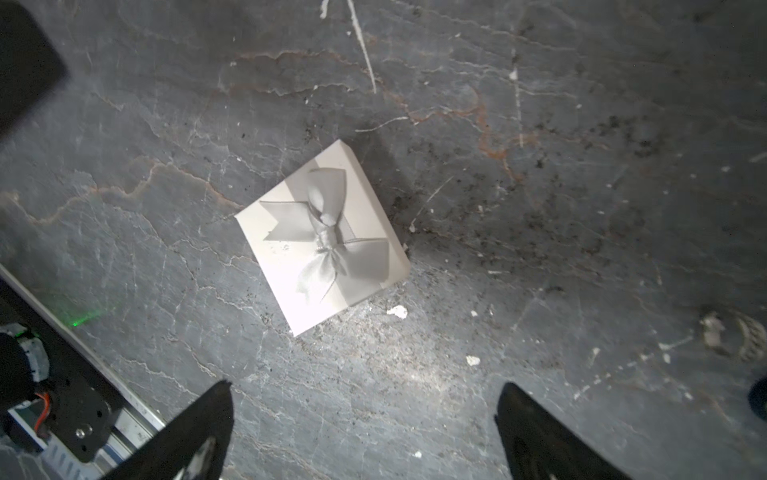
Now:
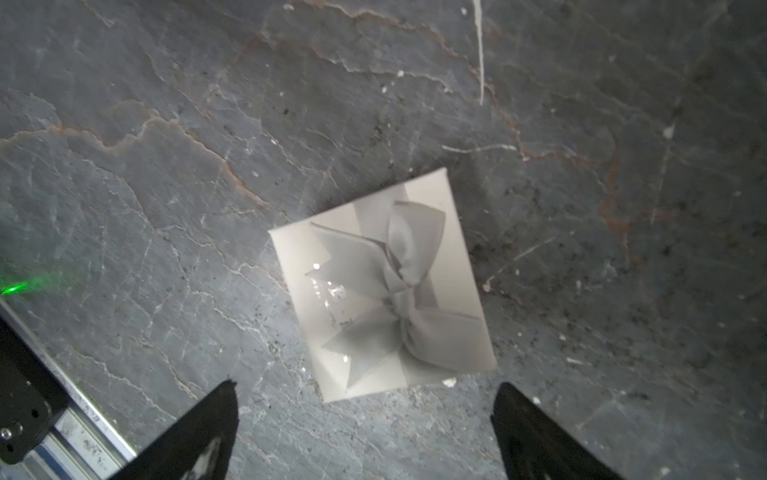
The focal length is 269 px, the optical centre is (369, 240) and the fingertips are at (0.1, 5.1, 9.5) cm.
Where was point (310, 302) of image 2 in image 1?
[270, 259]
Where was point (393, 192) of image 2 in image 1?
[309, 165]
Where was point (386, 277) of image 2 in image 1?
[313, 224]
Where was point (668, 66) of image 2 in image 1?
[499, 29]
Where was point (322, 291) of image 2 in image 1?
[277, 250]
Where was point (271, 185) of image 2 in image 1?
[242, 192]
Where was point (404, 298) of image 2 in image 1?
[326, 236]
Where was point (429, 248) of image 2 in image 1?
[337, 197]
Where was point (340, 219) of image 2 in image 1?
[278, 194]
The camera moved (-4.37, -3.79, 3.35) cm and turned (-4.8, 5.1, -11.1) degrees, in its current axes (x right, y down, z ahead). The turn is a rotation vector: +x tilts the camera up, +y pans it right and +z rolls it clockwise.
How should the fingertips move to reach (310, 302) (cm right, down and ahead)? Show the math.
Match in image 1: (270, 259)
Lens distortion: small
Corrected for the turn = (270, 259) rotated by (4.8, -5.1, 11.1) degrees = (242, 214)
Shift in y = 214 - 302 = -88 px
Pixels from centre = 214 - 240 = -26 px
Depth = (focal length * move down - pixels from centre * move ahead) / shift = (269 * (-3.79) - (-26) * 3.35) / (-88) = (-1019.51 - (-87.1)) / (-88) = -932.41 / (-88) = 10.6 cm
Right of the camera = (x - centre x) * depth / focal length = (310 - 369) * 10.6 / 269 = -2.3 cm
Down from the camera = (y - centre y) * depth / focal length = (302 - 240) * 10.6 / 269 = 2.4 cm
From the fingertips = (right, down, depth) - fingertips = (-2.3, 2.4, 10.6) - (0.1, 5.1, 9.5) = (-2.4, -2.7, 1.1) cm
If I closed now, would that point be between the fingertips? no
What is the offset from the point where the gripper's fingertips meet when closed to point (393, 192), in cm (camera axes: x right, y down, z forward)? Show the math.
Match in image 1: (309, 165)
Lens distortion: small
Corrected for the turn = (309, 165) rotated by (4.8, -5.1, 11.1) degrees = (300, 125)
Shift in x = 300 - 393 = -93 px
Pixels from centre = 300 - 369 = -69 px
Depth = (focal length * move right - pixels from centre * move ahead) / shift = (269 * (-4.37) - (-69) * 3.35) / (-93) = (-1175.53 - (-231.15)) / (-93) = -944.38 / (-93) = 10.2 cm
Right of the camera = (x - centre x) * depth / focal length = (393 - 369) * 10.2 / 269 = 0.9 cm
Down from the camera = (y - centre y) * depth / focal length = (192 - 240) * 10.2 / 269 = -1.8 cm
From the fingertips = (right, down, depth) - fingertips = (0.9, -1.8, 10.2) - (0.1, 5.1, 9.5) = (0.8, -6.9, 0.7) cm
If I closed now, would that point be between the fingertips? no
